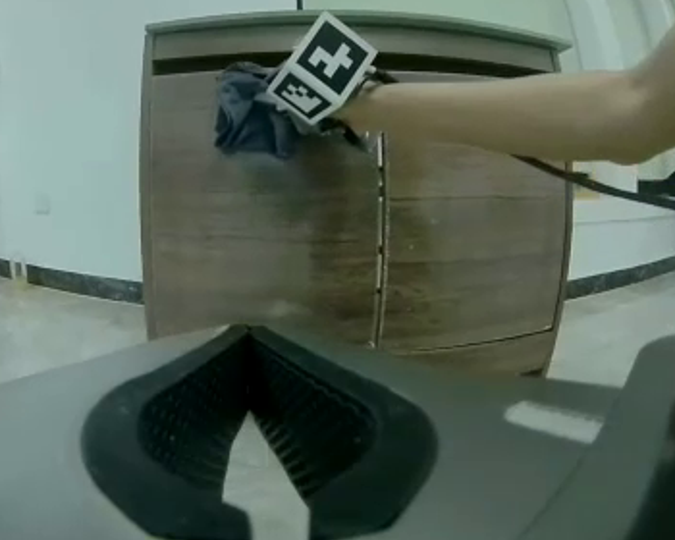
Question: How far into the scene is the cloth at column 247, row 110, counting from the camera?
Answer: About 35.0 centimetres.

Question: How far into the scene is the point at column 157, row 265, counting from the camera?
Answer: About 40.9 centimetres.

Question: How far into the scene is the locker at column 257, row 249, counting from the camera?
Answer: About 43.1 centimetres.

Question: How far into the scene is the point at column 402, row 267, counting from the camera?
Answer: About 47.8 centimetres.

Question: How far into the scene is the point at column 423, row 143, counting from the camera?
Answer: About 43.2 centimetres.

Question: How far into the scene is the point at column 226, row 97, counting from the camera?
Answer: About 33.4 centimetres.

